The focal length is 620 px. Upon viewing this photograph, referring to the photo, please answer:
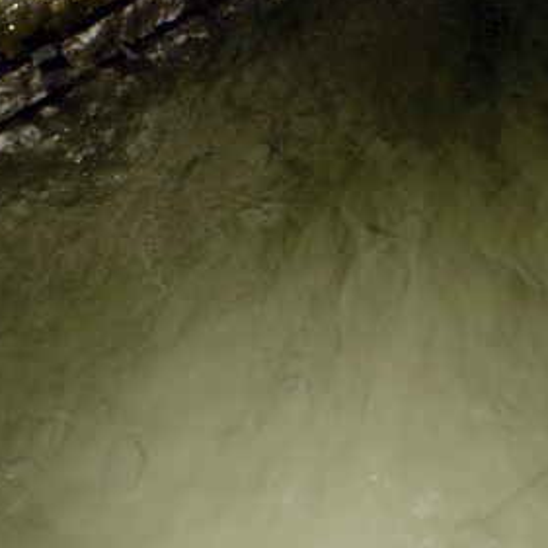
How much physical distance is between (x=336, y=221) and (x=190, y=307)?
0.89 meters

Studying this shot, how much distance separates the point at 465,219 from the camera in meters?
3.16

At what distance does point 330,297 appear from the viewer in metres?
3.13

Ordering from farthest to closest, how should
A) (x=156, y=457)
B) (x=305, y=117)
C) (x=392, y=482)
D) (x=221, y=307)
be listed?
(x=305, y=117), (x=221, y=307), (x=156, y=457), (x=392, y=482)

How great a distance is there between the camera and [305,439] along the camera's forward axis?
9.40 feet

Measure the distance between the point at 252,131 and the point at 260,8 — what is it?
792mm

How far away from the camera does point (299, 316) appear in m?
3.12

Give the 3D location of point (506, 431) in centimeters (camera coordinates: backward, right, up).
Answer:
(-269, 98, -65)

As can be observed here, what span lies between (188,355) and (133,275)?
51cm

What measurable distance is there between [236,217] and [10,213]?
4.17ft

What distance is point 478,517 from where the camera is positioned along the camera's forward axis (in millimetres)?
2586

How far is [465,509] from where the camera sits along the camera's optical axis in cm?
261

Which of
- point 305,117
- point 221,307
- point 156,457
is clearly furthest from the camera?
point 305,117

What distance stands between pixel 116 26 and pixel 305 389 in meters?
2.26

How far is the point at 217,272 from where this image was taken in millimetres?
3321

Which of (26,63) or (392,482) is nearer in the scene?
(392,482)

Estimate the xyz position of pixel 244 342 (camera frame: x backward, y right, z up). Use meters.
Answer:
(-3.13, -0.14, -0.32)

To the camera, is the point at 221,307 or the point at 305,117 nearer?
the point at 221,307

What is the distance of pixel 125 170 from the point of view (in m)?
3.49

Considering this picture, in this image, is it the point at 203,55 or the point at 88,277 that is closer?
the point at 88,277

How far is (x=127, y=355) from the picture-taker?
3240 millimetres

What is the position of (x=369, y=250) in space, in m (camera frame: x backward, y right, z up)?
(-3.20, 0.49, 0.13)

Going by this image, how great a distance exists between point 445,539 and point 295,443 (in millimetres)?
711
